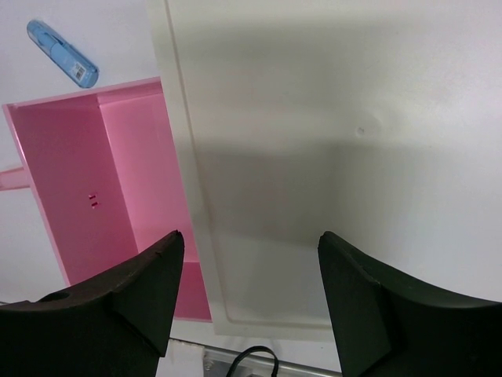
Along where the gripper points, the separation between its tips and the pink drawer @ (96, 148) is 4.2 inches.
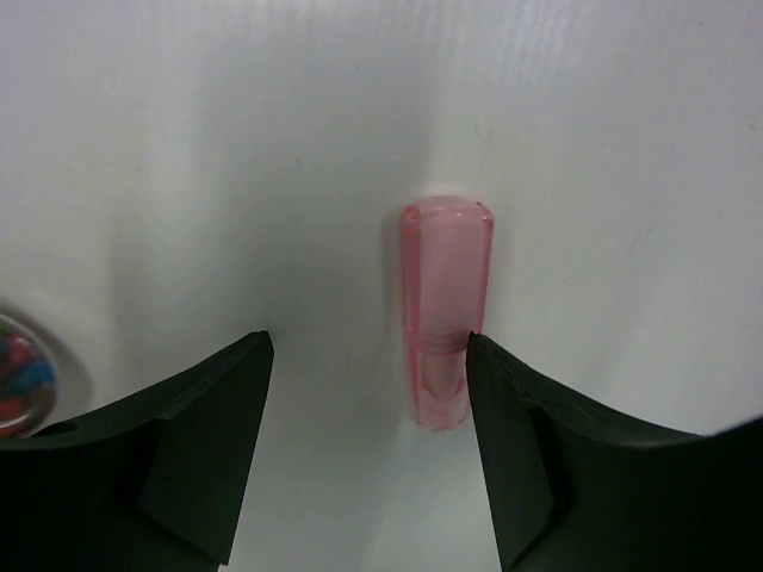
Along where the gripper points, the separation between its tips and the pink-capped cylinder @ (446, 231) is 0.6 inches.
